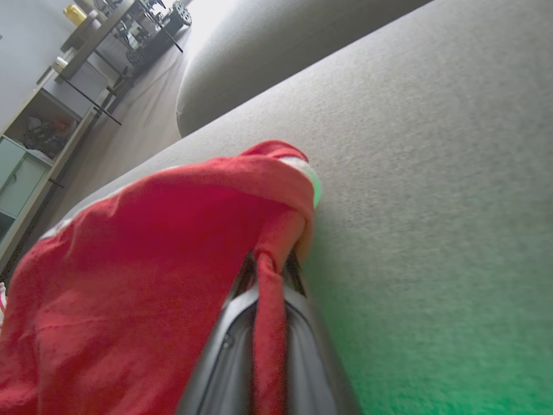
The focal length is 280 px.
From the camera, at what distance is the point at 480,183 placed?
0.404 ft

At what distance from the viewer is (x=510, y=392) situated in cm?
8.7

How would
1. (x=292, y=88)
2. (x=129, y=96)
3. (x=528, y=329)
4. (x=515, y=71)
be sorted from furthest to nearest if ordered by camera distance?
(x=129, y=96) > (x=292, y=88) > (x=515, y=71) > (x=528, y=329)

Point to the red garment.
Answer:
(144, 277)

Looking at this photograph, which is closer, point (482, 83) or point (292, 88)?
point (482, 83)

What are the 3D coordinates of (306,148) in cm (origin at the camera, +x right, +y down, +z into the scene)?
(2.1, -3.9, 19.6)

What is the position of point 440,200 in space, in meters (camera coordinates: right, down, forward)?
(0.072, -0.003, 0.128)

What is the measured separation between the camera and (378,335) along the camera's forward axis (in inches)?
4.53

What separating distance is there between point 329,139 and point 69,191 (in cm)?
231.7

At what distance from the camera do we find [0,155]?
165.3 cm

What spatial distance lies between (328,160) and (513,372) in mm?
128

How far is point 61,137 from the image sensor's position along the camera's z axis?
6.921 feet

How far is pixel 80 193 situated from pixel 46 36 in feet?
5.513

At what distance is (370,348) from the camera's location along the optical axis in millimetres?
114

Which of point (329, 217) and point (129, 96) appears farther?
point (129, 96)

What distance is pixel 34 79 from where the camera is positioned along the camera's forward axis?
7.219ft

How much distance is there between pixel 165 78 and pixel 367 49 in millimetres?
2111

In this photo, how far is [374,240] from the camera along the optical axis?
136 mm
